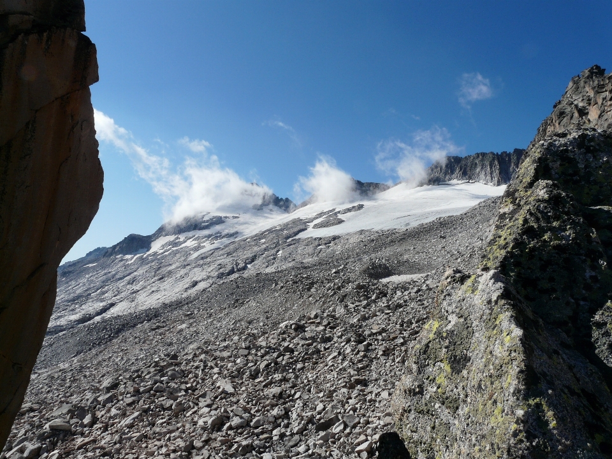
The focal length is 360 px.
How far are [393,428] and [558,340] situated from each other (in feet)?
8.62

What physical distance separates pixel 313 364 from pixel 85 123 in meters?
8.73

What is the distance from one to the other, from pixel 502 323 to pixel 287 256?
4213 centimetres

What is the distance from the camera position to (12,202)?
534cm

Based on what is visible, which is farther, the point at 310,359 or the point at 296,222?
the point at 296,222

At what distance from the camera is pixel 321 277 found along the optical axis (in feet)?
72.3

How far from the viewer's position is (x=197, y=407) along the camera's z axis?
10742 mm

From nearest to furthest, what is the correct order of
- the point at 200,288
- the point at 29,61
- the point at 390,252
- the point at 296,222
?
the point at 29,61 < the point at 390,252 < the point at 200,288 < the point at 296,222

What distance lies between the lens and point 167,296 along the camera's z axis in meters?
44.4

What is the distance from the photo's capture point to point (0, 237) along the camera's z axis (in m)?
5.23

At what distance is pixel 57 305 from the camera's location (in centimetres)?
5709

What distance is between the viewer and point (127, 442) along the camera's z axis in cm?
970

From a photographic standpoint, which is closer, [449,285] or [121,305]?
[449,285]

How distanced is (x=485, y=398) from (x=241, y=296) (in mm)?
21965

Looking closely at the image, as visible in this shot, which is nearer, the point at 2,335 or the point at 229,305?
the point at 2,335

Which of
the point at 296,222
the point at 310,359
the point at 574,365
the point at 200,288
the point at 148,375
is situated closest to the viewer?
the point at 574,365

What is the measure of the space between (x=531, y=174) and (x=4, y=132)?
8786mm

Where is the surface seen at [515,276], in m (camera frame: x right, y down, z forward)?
(3.22, 0.73, 5.55)

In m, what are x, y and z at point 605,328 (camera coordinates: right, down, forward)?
(3.93, 1.30, 4.72)

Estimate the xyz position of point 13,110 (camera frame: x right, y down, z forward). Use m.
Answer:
(-4.22, -1.71, 5.20)

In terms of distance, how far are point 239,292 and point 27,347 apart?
2019 centimetres

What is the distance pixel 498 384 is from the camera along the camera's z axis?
398 centimetres

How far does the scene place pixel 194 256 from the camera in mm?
71062
